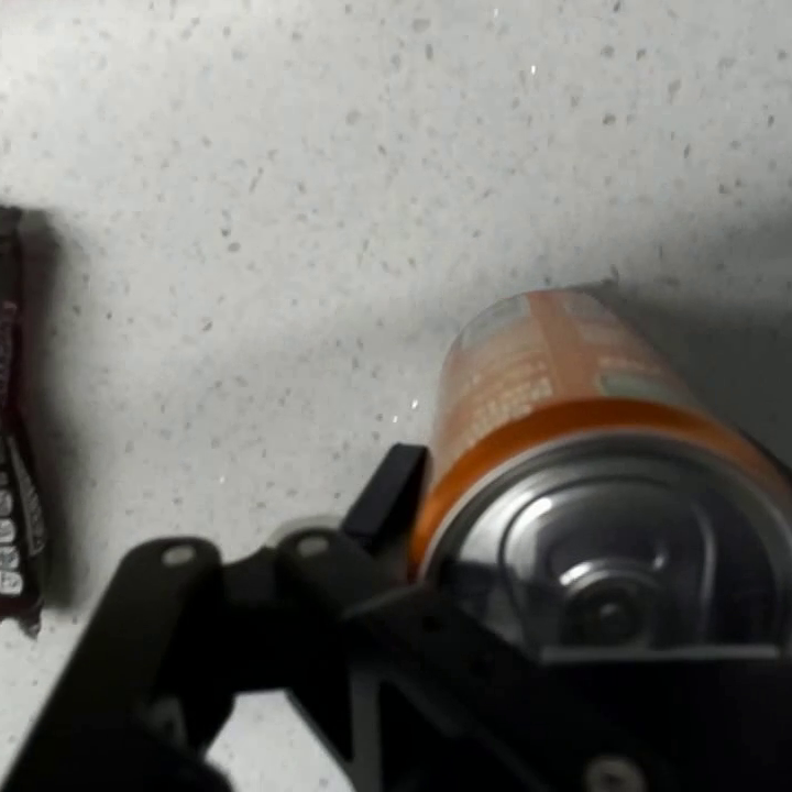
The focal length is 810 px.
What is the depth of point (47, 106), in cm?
20.5
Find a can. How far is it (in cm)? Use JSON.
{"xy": [609, 535], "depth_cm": 11.1}
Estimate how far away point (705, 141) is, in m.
0.197
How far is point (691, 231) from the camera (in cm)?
20.3
